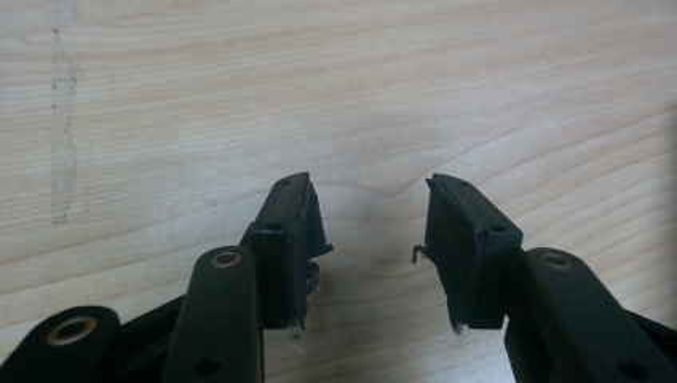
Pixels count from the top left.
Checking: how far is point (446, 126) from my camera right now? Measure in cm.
13.8

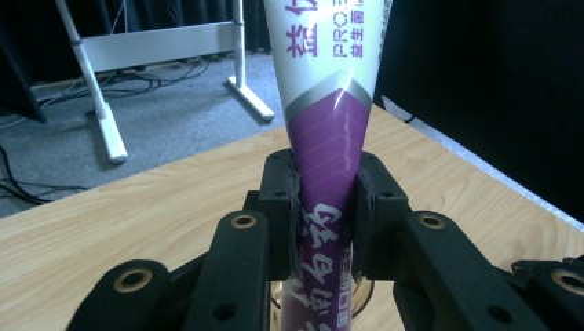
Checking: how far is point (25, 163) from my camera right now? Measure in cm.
120.3

